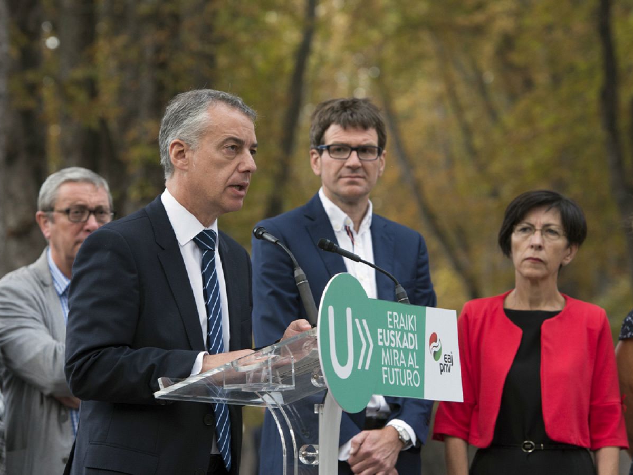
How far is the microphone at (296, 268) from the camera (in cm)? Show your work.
Edges: (257, 226), (317, 319)
Physical size parallel to the image plane ≈ 39.3 cm
Size in pixels = √((317 - 257)² + (319 - 226)²) = 111 px
Focal length ≈ 1930 px
Distance = focal length × physical size / size in pixels = 1930 × 39.3 / 111 = 683.3 cm
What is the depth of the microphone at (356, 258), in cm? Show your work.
Edges: (319, 239), (410, 303)
Physical size parallel to the image plane ≈ 40.0 cm
Size in pixels = √((410 - 319)² + (303 - 239)²) = 111 px
Distance = focal length × physical size / size in pixels = 1930 × 40.0 / 111 = 695.5 cm
